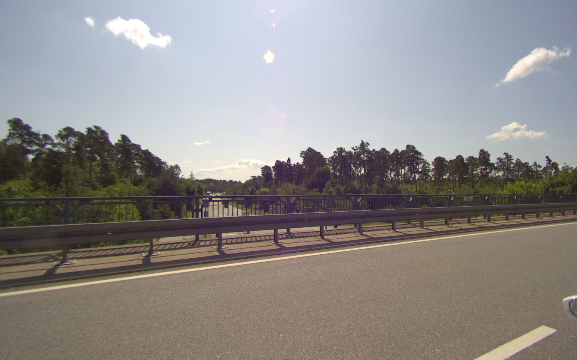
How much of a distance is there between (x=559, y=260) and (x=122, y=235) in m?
8.32

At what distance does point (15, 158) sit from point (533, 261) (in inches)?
4186

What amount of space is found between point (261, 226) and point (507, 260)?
195 inches

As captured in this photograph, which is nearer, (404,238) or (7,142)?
(404,238)

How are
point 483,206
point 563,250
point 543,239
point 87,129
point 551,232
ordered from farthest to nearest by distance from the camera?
point 87,129
point 483,206
point 551,232
point 543,239
point 563,250

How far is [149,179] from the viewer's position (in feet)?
257

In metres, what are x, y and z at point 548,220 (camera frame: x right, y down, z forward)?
(10.51, 1.52, 12.04)

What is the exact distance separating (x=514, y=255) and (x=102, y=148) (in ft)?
264

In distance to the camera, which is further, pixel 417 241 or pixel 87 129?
pixel 87 129

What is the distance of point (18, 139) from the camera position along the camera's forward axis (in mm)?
69330

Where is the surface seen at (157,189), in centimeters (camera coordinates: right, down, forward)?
(-3358, 185, 7468)

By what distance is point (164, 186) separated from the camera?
74226mm

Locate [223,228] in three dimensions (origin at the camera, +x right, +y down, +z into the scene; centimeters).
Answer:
(-137, 91, 597)

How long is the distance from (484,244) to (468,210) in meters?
3.49

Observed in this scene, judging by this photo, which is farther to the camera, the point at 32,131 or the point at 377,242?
the point at 32,131

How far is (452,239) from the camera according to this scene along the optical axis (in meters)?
7.75

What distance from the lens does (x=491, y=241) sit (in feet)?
24.6

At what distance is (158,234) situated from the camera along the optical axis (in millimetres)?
5364

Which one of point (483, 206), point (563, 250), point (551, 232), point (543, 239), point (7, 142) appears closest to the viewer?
point (563, 250)

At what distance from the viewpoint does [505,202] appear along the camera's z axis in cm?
1412

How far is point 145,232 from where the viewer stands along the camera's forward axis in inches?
207

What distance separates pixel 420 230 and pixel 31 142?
86.8 meters

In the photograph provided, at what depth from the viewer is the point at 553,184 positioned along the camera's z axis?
27328 mm
